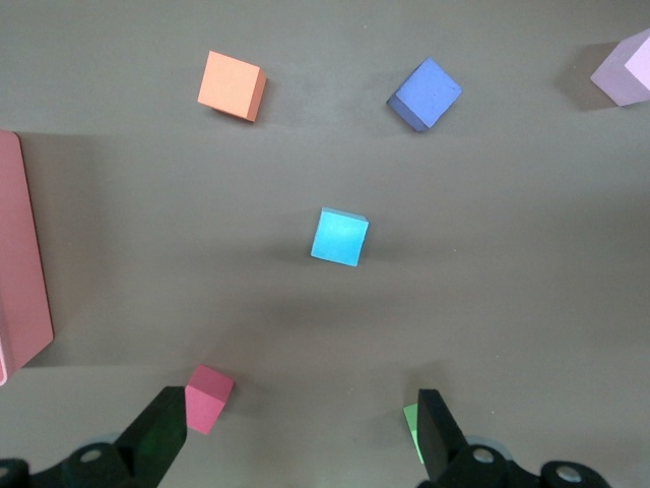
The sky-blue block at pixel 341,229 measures sixty-one millimetres across.
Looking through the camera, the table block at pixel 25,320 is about five hundred eighteen millimetres away.
